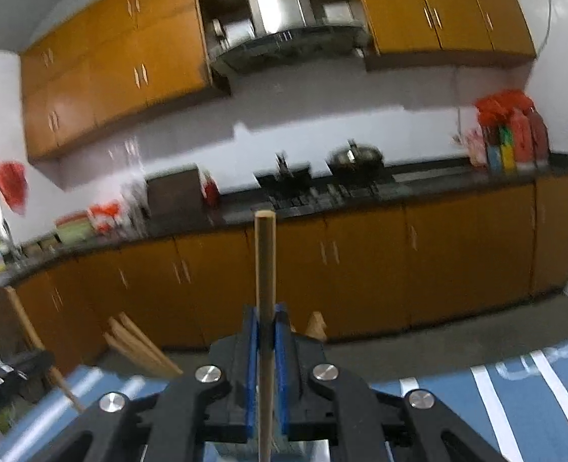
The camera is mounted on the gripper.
1. Estimate the distance from the camera to pixel [129, 164]. Measure in feet. Roughly is fine. Just the number.
7
2. Distance of pixel [351, 217] from the lens? Measure in feet. Roughly is fine. Just the number.
5
3. what's the gap in depth from pixel [386, 229] to pixel [149, 201]
Measure in feet. Roughly is fine. Just the number.
2
4. Tell me which of pixel [38, 195] and pixel [126, 365] sits nearer to the lens.
pixel [126, 365]
